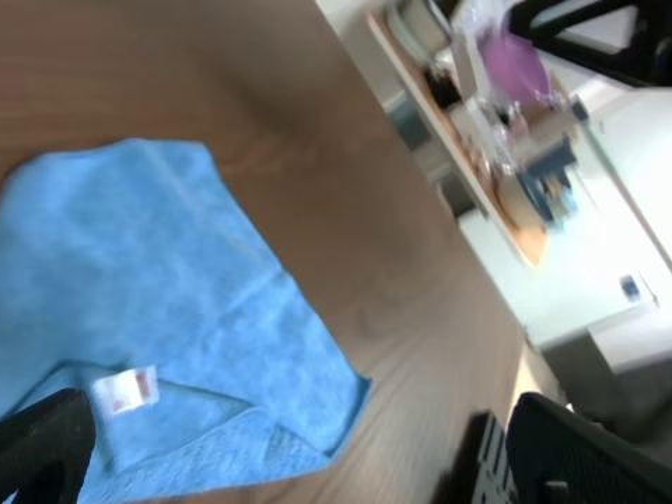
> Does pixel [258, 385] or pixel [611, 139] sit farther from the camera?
pixel [611, 139]
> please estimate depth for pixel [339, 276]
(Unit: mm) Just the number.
501
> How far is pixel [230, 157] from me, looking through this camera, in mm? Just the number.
447
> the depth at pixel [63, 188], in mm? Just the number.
282
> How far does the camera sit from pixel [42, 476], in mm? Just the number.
76
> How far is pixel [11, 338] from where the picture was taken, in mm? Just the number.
223
